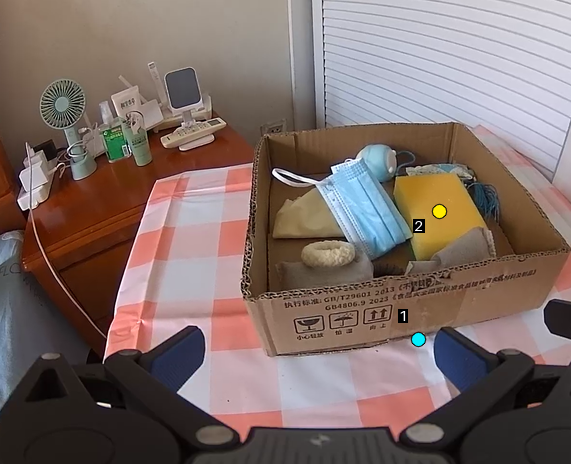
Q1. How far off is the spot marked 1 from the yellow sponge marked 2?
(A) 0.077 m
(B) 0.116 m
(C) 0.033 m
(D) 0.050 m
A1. B

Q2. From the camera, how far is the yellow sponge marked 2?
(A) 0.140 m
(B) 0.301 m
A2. B

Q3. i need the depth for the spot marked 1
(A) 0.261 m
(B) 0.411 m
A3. A

